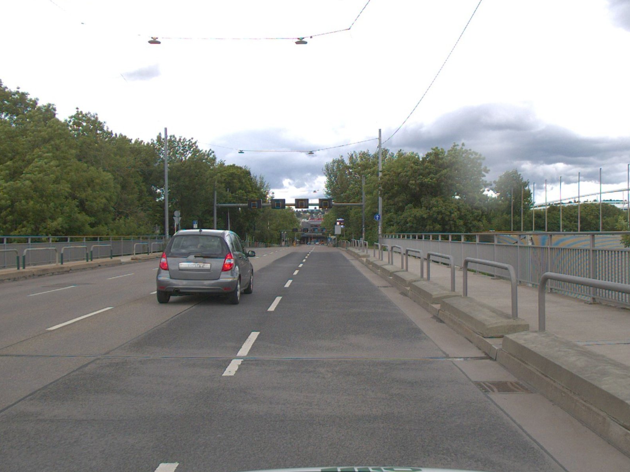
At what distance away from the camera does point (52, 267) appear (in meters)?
29.9

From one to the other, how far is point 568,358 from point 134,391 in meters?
4.18

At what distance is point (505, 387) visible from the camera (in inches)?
255

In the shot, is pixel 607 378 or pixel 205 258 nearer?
pixel 607 378

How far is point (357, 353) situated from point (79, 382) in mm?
3418

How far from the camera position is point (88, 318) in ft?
37.0

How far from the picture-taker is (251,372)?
7069 mm

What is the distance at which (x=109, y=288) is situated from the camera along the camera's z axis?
60.8 feet

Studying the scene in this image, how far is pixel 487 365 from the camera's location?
758cm

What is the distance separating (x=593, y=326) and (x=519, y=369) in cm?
268

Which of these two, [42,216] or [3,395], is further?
[42,216]

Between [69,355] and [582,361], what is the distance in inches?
235

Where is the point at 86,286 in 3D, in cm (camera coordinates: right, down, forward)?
(-683, 145, 1926)

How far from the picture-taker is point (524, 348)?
7.02m

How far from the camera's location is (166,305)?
1355 centimetres

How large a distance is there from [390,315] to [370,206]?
210 ft

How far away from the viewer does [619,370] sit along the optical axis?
211 inches

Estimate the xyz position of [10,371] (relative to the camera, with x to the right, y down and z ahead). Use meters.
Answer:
(-3.30, 1.41, 7.02)

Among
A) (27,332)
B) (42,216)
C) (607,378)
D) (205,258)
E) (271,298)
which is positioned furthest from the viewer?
(42,216)

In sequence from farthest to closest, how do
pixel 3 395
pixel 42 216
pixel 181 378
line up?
pixel 42 216, pixel 181 378, pixel 3 395

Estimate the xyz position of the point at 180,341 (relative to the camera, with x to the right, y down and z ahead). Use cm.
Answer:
(-189, 142, 905)

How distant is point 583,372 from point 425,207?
1822 inches

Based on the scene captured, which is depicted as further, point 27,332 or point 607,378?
point 27,332
